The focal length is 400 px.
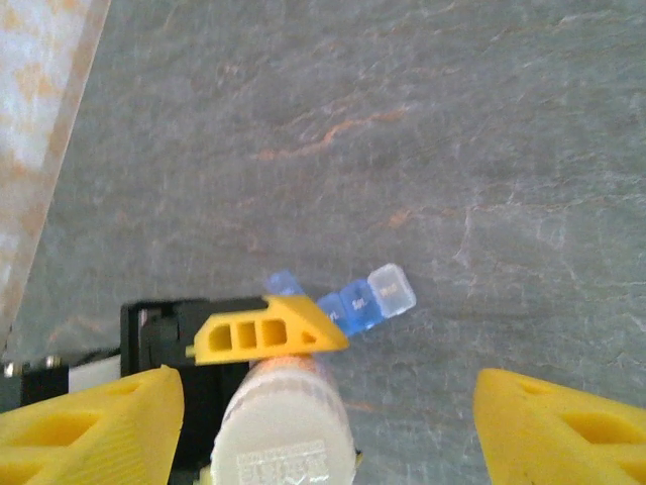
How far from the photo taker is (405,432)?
0.328 m

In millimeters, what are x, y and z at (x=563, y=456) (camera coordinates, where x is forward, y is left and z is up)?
(61, -37, -34)

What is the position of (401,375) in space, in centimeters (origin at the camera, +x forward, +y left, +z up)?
(33.6, -6.3, -11.6)

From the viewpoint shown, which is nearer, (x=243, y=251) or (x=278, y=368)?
(x=278, y=368)

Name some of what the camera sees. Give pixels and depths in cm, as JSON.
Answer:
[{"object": "containers", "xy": [361, 299], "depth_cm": 33.7}]

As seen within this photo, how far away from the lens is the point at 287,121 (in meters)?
0.425

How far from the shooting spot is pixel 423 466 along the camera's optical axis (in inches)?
12.52

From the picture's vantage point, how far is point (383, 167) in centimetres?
36.9

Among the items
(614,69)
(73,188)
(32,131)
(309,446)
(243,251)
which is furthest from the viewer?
(32,131)

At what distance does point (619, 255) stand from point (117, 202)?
0.558 metres

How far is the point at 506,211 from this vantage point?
0.317m

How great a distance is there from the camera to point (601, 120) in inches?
11.65

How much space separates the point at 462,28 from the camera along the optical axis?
35.2 centimetres

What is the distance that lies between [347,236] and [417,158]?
0.315 feet

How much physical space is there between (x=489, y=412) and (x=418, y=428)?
10.58 inches

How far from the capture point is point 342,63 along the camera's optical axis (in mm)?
404

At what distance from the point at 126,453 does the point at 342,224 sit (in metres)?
0.319

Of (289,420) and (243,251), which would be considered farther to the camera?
(243,251)
